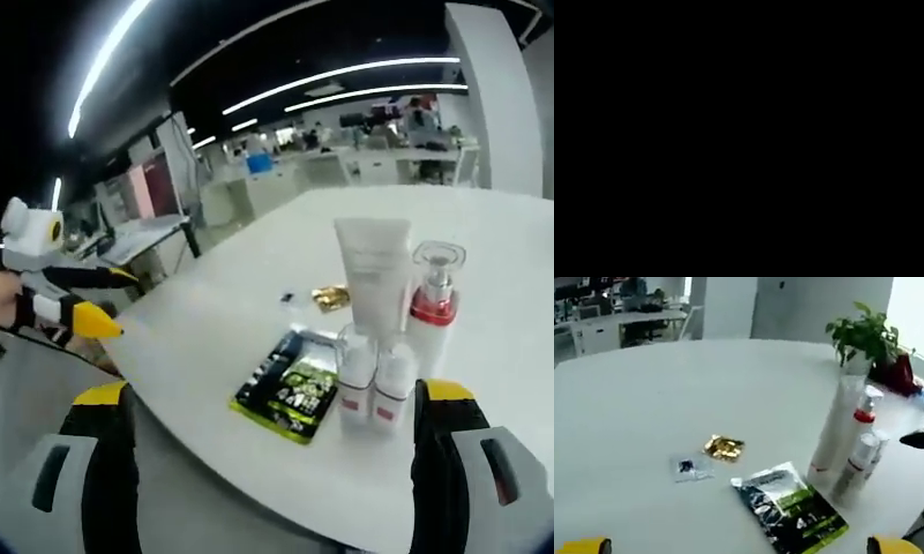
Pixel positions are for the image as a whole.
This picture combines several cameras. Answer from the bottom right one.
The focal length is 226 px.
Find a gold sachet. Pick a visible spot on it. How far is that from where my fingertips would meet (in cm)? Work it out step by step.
Where the fingertips would meet: at (734, 525), depth ~ 12.4 cm
Gold sachet: at (725, 446), depth ~ 41.7 cm
Forward = object depth - fingertip depth = 41.7 - 12.4 = 29.3 cm
Right of the fingertips ~ -2.3 cm
Down from the fingertips ~ -3.5 cm
Distance = sqrt(forward**2 + right**2 + down**2) = sqrt(29.3**2 + (-2.3)**2 + (-3.5)**2) = 29.6 cm
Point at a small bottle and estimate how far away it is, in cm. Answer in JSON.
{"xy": [853, 469], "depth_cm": 28.1}
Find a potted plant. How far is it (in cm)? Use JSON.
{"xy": [865, 338], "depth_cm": 79.6}
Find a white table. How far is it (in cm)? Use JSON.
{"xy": [628, 407], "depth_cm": 50.1}
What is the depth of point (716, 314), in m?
2.57
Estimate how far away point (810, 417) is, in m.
0.55
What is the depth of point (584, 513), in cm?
26.0
